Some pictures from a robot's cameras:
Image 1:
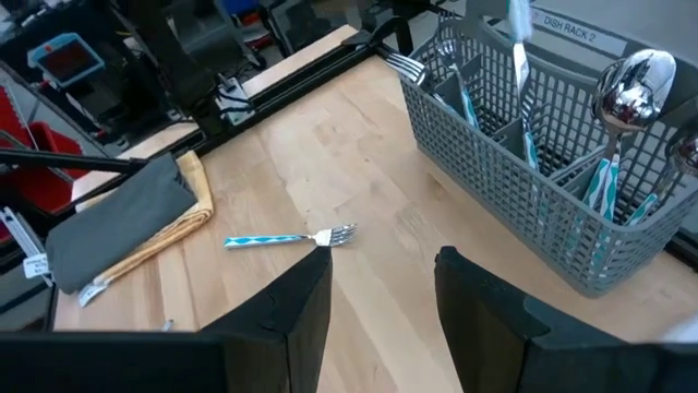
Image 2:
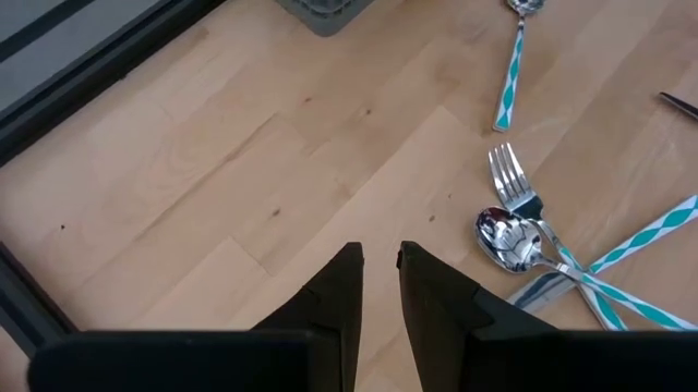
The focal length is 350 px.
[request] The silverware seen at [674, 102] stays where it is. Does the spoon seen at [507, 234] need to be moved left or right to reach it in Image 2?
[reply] right
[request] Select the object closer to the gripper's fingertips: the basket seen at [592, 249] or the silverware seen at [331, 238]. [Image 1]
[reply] the basket
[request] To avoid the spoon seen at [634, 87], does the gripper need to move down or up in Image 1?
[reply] down
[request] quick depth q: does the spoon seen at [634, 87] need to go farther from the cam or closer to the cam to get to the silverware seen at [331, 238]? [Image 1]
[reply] farther
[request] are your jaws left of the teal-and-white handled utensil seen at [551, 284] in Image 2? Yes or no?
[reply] yes
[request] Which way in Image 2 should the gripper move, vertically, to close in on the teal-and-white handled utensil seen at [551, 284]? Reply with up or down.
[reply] down
